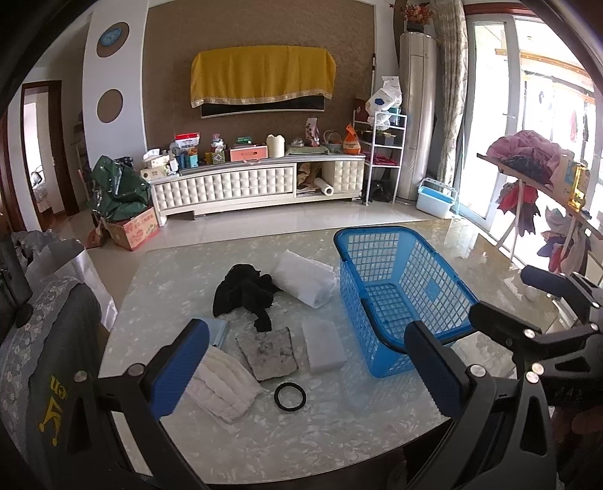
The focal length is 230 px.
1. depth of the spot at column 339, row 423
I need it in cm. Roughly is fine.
25 centimetres
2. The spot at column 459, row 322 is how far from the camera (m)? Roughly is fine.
0.30 metres
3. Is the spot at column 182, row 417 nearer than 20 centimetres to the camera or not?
nope
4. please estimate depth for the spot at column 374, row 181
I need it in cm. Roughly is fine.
197 centimetres
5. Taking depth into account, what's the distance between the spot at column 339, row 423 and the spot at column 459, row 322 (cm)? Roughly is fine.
24 centimetres
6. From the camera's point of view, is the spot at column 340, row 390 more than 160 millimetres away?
yep
